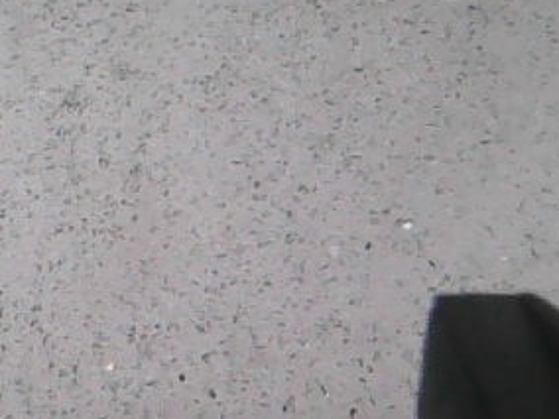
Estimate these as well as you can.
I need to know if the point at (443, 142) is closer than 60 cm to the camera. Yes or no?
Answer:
Yes.
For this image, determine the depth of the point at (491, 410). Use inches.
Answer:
3.7
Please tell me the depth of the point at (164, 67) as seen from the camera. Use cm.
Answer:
35.0
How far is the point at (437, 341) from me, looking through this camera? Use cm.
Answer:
10.8
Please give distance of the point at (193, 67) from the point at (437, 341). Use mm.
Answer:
256
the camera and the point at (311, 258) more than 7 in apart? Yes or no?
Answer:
Yes.
